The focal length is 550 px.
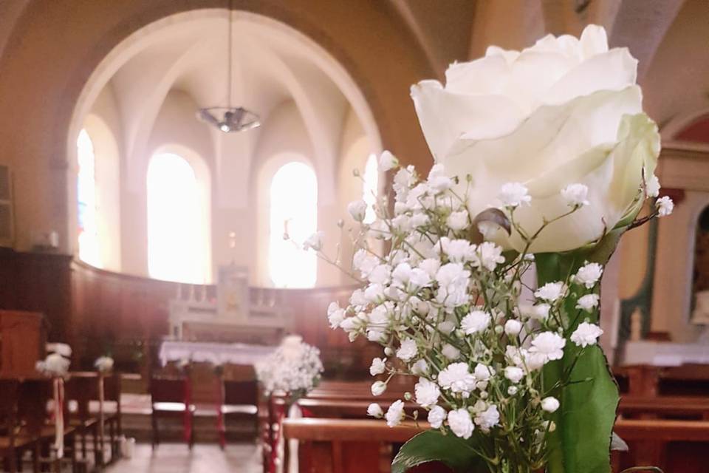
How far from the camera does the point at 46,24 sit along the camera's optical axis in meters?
7.04

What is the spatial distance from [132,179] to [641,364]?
948 centimetres

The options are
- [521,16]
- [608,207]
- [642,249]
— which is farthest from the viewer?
[642,249]

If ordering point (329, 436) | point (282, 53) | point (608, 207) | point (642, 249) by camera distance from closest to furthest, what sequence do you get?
1. point (608, 207)
2. point (329, 436)
3. point (642, 249)
4. point (282, 53)

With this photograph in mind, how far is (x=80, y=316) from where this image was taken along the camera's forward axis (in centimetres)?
883

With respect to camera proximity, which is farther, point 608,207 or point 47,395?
point 47,395

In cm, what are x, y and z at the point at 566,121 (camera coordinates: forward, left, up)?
(55, -21, 12)

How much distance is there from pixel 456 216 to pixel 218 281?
10.1 m

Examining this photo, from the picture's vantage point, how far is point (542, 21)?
4340 millimetres

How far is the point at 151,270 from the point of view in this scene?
11.7m

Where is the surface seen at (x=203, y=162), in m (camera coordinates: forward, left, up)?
(12.05, 3.33, 1.62)

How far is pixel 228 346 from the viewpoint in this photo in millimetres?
8695

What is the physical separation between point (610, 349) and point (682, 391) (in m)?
0.75

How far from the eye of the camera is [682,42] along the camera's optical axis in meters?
5.28

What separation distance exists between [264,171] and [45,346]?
688 centimetres

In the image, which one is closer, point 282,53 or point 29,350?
point 29,350

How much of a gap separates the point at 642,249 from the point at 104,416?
6.36 m

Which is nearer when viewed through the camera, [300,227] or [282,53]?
[282,53]

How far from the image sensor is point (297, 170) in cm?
1251

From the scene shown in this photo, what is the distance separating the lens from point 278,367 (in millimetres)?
4035

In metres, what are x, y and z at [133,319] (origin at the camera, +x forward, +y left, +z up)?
(10.32, 4.17, -1.57)

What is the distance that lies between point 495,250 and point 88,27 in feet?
26.3

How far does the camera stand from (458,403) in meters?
0.59
